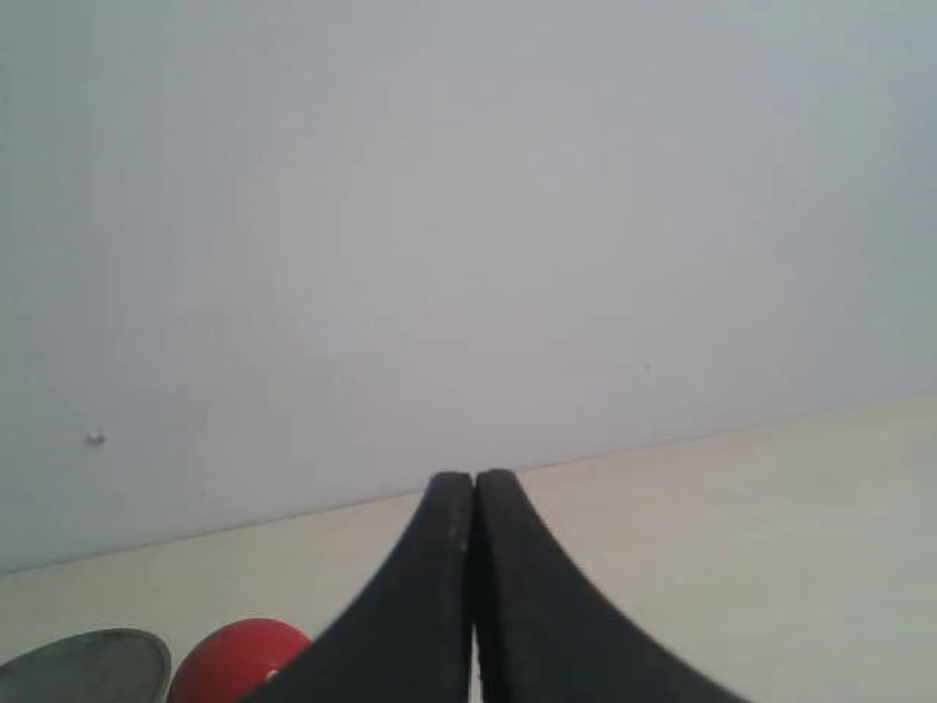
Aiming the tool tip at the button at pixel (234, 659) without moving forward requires 129 millimeters left and 246 millimeters down.
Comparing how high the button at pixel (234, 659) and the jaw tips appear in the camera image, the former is lower.
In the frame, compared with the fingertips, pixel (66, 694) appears lower.
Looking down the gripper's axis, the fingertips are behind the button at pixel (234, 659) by 219 millimeters.
